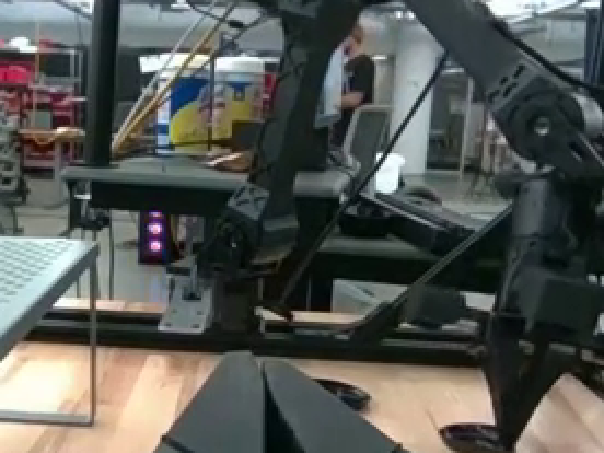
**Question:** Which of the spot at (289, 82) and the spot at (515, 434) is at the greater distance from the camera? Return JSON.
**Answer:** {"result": "spot at (289, 82)"}

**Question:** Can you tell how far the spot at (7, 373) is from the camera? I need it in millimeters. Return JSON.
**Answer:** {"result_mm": 645}

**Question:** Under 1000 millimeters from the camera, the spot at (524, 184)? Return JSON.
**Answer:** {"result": true}

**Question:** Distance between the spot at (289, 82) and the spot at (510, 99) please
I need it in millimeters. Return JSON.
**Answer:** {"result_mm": 214}

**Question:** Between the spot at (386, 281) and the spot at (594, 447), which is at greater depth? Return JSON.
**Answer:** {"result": "spot at (386, 281)"}

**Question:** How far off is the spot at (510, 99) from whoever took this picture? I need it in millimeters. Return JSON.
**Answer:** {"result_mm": 573}

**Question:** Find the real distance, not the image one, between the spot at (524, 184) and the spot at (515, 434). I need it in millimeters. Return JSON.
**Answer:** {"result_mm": 192}

